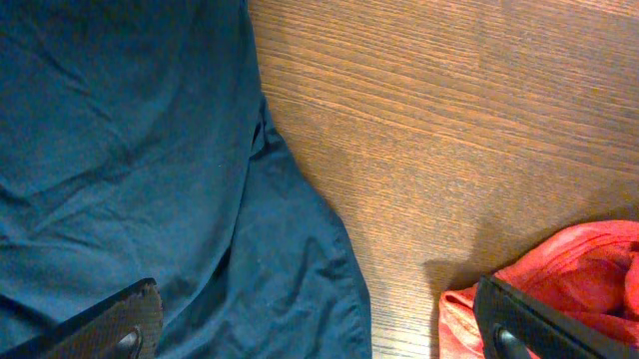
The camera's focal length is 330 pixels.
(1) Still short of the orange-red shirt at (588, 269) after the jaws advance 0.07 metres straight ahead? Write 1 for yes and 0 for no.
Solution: 1
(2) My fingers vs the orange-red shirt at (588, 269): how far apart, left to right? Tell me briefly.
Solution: It comes to 0.176 metres to the right.
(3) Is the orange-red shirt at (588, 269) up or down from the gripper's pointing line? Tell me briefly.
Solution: Go down.
